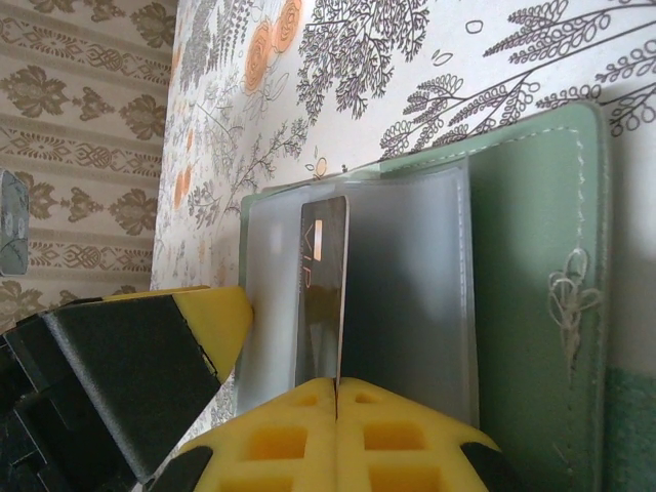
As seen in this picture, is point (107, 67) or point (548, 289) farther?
point (107, 67)

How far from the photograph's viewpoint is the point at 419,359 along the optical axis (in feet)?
0.307

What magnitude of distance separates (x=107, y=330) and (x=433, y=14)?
13.0cm

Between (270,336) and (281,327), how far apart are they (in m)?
0.010

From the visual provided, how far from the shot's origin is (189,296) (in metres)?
0.136

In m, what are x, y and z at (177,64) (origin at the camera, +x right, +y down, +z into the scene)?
(-0.190, -0.225, 0.492)

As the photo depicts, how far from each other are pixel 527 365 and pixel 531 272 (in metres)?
0.017

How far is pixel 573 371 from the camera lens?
66 millimetres

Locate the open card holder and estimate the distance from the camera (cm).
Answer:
[533,267], 7.4 cm

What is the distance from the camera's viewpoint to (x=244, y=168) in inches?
9.02

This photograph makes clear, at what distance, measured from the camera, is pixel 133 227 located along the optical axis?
22.92 inches

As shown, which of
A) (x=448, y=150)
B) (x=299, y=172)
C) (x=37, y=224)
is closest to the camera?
(x=448, y=150)

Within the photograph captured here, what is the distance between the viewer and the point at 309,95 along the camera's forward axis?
165 millimetres

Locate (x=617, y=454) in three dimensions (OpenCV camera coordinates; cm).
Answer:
(4.4, 3.2, 6.1)

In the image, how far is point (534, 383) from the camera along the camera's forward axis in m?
0.072

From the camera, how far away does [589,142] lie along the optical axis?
68mm

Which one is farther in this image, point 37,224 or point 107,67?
point 107,67

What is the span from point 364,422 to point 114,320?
9.0 cm
